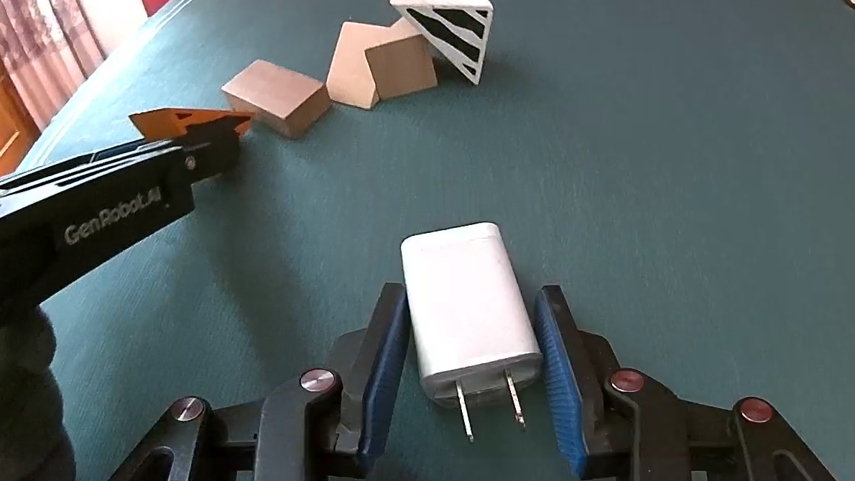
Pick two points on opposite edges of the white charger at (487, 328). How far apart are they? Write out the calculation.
Actual size ≈ 2.8 cm
Edges: (415, 342), (528, 321)
Apparent size = √((528 − 415)² + (342 − 321)²) = 115 px
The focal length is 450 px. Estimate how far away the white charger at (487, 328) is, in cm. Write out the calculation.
Distance from the camera = focal length × actual size ÷ apparent size = 450 × 2.8 ÷ 115 = 11.0 cm
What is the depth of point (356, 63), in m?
0.198
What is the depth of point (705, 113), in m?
0.179
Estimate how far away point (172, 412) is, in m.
0.062
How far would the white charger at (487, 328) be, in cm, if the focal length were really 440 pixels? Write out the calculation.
Distance from the camera = focal length × actual size ÷ apparent size = 440 × 2.8 ÷ 115 = 10.7 cm
